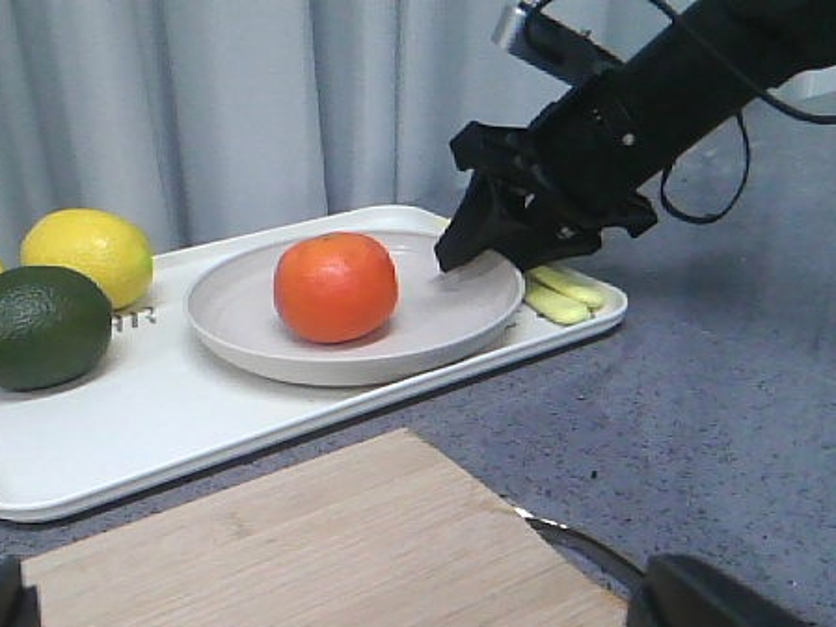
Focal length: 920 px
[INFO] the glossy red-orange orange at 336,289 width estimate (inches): 2.7
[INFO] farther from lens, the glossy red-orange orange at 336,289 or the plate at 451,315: plate
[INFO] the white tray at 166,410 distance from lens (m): 0.471
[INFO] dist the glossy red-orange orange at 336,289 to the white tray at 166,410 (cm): 10.9
